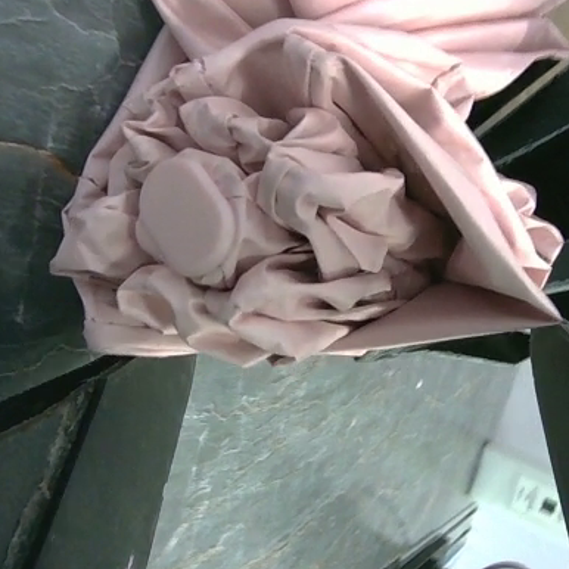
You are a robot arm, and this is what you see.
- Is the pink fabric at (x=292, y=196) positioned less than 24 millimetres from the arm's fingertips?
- No
